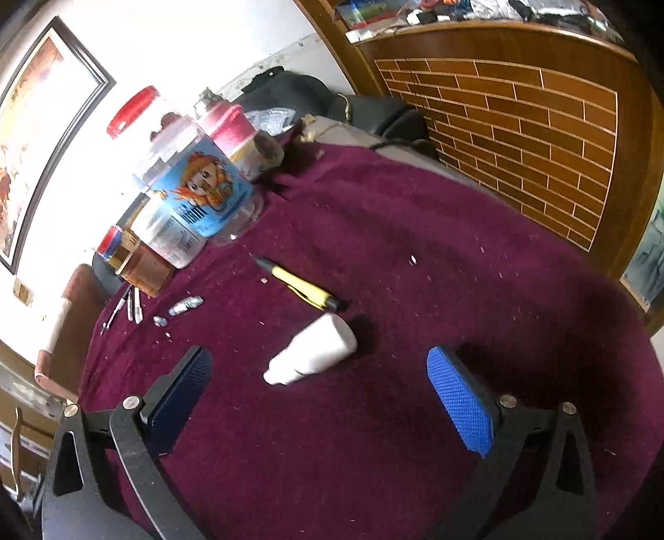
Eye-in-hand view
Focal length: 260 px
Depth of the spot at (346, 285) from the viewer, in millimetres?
182 millimetres

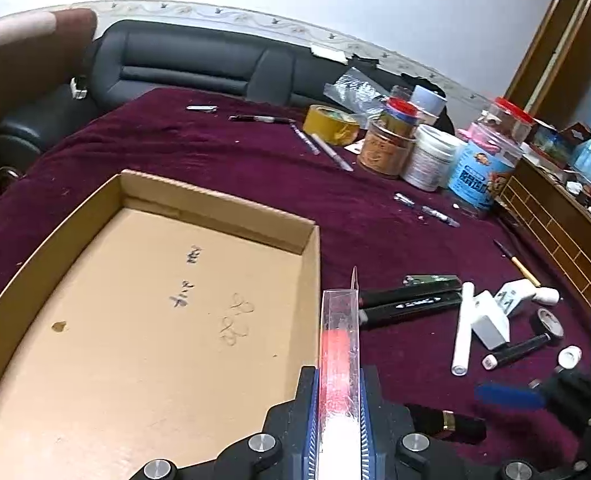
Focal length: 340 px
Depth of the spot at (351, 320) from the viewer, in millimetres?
124 millimetres

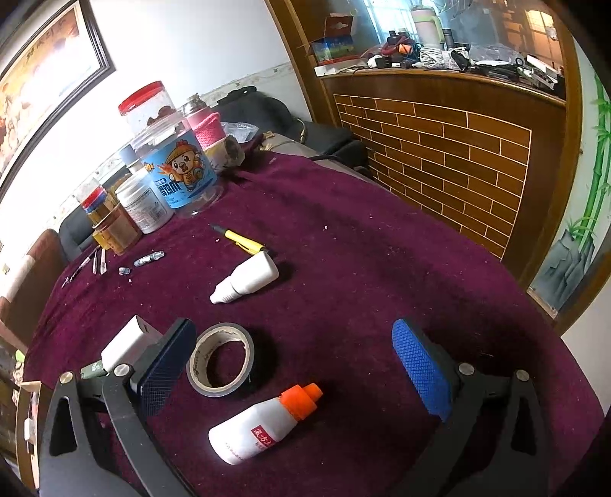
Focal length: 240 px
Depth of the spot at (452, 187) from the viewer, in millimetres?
637 millimetres

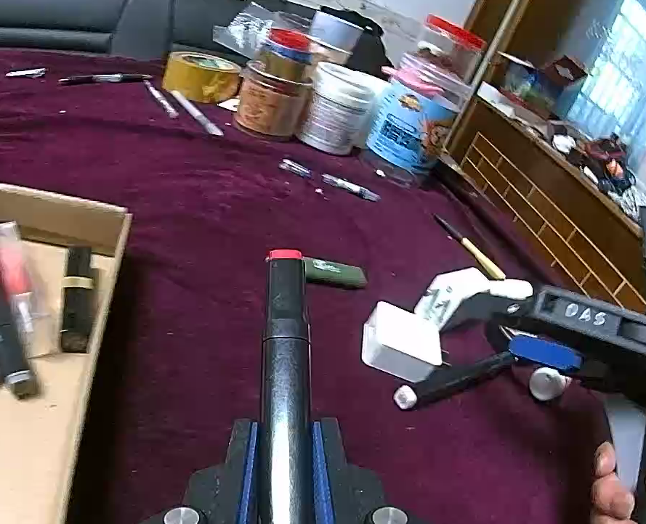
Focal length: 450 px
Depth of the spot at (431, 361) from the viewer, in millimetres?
283 millimetres

